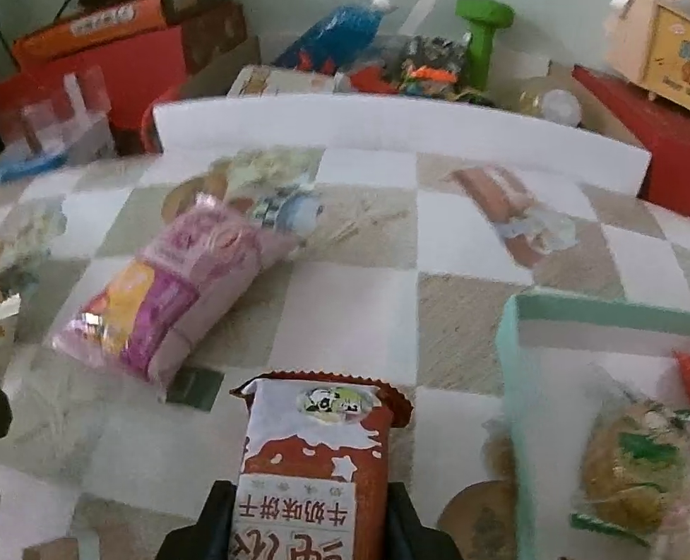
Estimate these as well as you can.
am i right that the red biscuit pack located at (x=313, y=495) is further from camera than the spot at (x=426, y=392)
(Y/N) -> N.
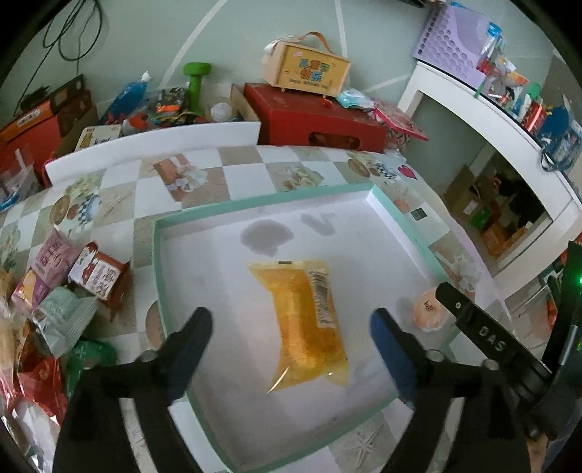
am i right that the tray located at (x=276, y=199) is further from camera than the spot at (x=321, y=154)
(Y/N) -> N.
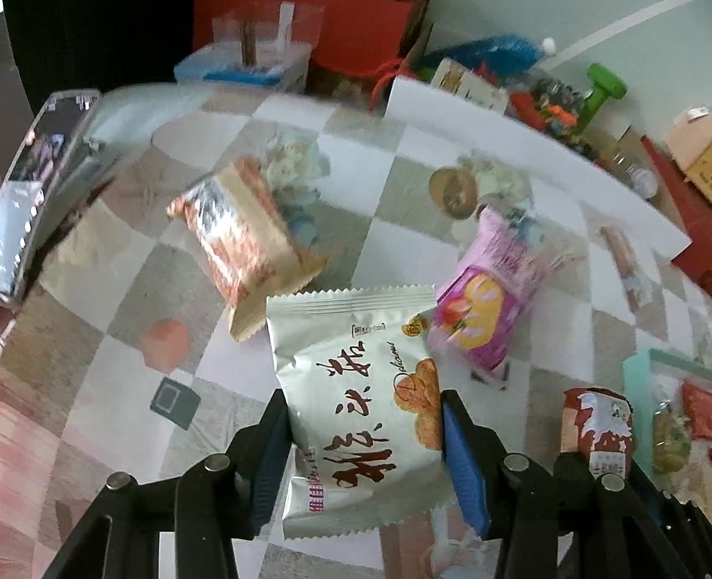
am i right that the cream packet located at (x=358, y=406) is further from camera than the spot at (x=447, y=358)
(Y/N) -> N.
